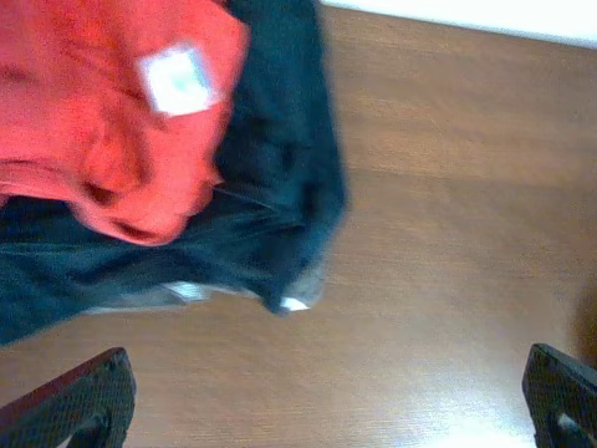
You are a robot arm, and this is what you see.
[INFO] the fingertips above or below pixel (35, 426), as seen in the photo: above
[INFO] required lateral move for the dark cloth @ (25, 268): left
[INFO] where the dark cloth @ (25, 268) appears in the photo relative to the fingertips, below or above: above
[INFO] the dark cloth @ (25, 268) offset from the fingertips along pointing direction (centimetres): 15
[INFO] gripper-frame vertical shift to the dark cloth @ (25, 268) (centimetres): 6 down
